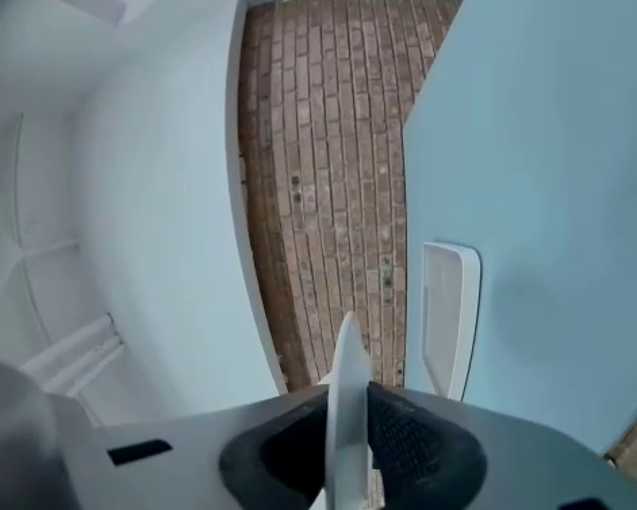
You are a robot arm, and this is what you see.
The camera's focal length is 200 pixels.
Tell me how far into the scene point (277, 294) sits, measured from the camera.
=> approx. 0.982 metres
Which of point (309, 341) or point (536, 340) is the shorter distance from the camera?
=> point (536, 340)
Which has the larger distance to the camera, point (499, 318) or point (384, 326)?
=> point (384, 326)
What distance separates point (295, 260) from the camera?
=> approx. 0.928 metres
